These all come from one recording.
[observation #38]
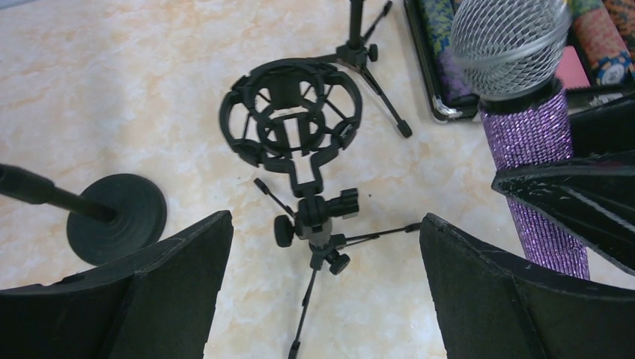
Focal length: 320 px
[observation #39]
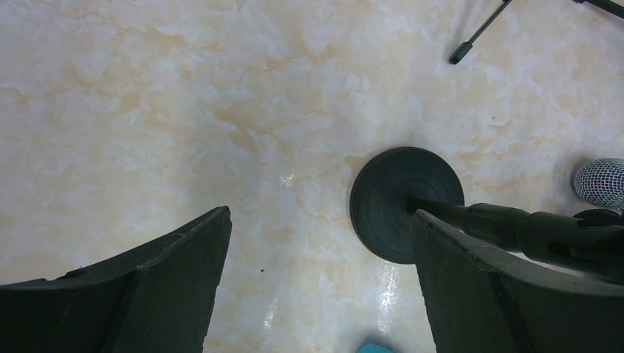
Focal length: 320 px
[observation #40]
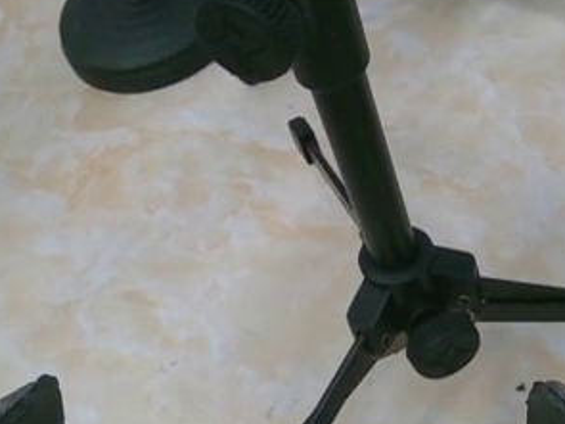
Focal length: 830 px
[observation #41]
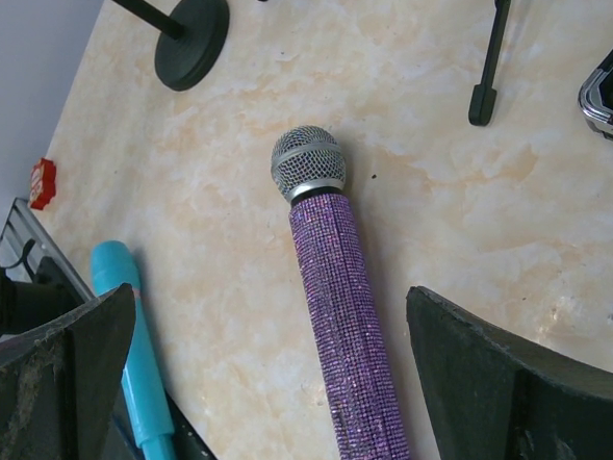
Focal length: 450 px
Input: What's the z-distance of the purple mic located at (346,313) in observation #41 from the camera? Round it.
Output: 26 cm
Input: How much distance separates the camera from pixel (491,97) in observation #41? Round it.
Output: 26 cm
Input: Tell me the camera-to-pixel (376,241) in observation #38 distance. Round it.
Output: 36 cm
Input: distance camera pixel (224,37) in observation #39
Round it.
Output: 28 cm
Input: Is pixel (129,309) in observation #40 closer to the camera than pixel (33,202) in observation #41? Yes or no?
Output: Yes
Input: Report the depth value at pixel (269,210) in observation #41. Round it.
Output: 36 cm
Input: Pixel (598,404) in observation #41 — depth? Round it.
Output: 6 cm
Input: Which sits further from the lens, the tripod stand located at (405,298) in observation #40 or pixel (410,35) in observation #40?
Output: Pixel (410,35) in observation #40
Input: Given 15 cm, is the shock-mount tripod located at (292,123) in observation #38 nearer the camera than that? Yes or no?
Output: No
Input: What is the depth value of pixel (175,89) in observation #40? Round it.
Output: 44 cm
